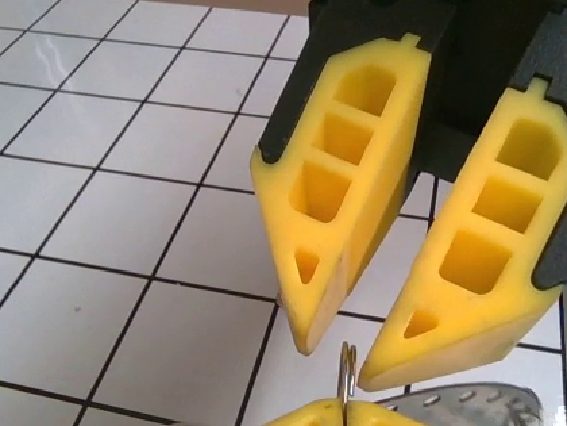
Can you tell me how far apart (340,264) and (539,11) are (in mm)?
67

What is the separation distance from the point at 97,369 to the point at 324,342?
15.3 centimetres

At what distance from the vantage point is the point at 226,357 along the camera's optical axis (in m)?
0.362

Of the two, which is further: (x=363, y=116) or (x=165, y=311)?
(x=165, y=311)

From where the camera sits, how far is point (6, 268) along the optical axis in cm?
43.1

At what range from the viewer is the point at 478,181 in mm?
97

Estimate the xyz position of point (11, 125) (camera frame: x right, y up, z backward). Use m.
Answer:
(-0.266, 0.086, -0.552)

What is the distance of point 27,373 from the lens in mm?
369

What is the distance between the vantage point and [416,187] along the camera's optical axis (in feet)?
1.474

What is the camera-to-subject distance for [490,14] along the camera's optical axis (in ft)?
0.373

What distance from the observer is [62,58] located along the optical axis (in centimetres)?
62.5

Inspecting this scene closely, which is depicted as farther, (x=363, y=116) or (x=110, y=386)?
(x=110, y=386)

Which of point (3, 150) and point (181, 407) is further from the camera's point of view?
point (3, 150)

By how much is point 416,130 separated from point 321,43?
29mm

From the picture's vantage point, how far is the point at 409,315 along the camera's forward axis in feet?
0.311

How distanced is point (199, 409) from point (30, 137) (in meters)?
0.335

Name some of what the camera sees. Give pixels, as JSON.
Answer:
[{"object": "flat silvery key", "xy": [473, 400]}, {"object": "thin silvery keyring", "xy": [346, 367]}]

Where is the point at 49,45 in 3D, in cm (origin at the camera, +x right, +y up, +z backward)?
(-26.8, 19.2, -64.7)
